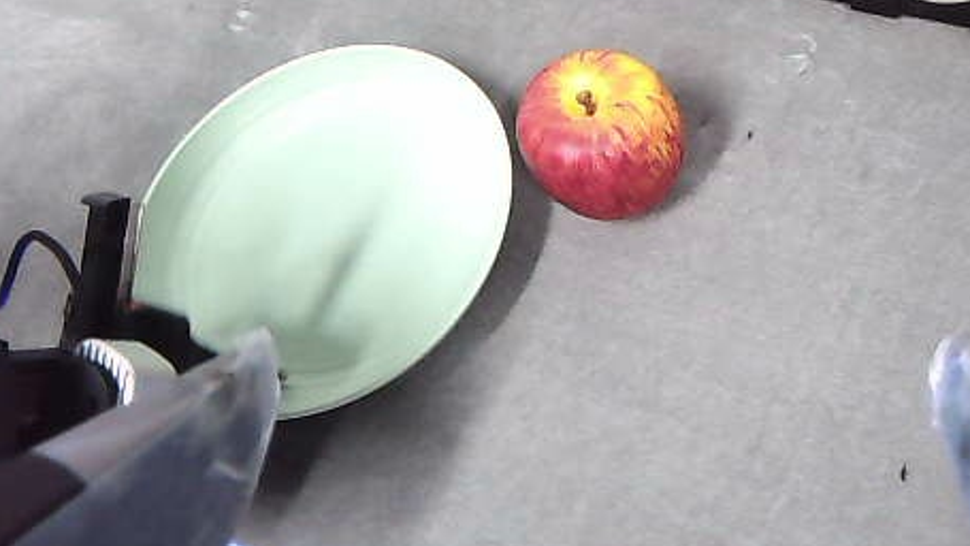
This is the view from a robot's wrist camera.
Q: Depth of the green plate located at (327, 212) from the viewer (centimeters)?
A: 49.1 cm.
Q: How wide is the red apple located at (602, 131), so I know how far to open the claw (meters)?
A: 0.071 m.
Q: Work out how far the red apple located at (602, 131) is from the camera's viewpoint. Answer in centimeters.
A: 40.1 cm.
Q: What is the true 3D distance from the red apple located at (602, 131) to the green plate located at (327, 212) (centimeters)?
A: 17.2 cm.
